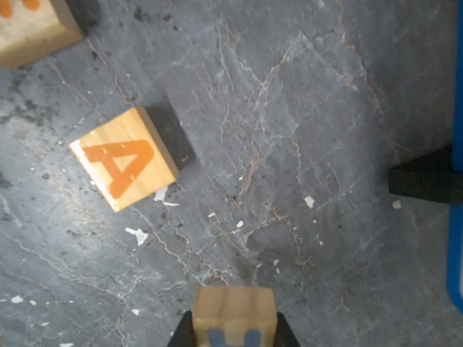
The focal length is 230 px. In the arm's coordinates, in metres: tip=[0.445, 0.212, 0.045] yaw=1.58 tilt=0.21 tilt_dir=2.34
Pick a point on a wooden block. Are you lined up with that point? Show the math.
Wooden block: at (235, 313)
Spot straight below the gripper: (239, 322)
Offset right in the image: about -0.004 m
Offset up in the image: about 0.015 m
Image right, in the arm's axes = (cos(yaw), sin(yaw)) = (cos(1.58), sin(1.58)) = (-0.009, 1.000)
Image up, in the arm's axes = (-sin(yaw), cos(yaw)) = (-1.000, -0.009)
Move = offset right * image right + offset up * image up = -0.004 * (-0.009, 1.000) + 0.015 * (-1.000, -0.009) = (-0.015, -0.004) m
Target = tip + move = (0.445, 0.212) + (-0.015, -0.004) = (0.430, 0.208) m
Length of the move = sqrt((-0.015)^2 + (-0.004)^2) = 0.016 m
Lined up (within 0.02 m)? 0.016 < 0.02, so yes
